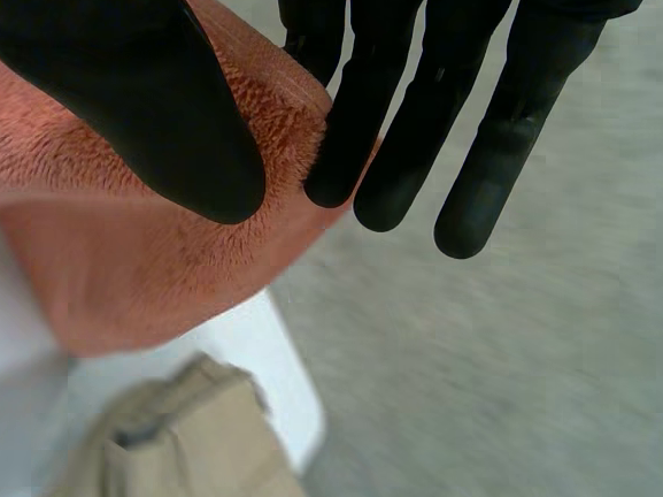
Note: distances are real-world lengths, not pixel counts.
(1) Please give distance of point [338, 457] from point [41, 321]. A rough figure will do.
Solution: 54 cm.
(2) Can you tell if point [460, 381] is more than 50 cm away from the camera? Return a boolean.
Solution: True
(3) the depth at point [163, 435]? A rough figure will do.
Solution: 36 cm.
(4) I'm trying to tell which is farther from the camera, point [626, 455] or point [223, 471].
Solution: Point [626, 455].
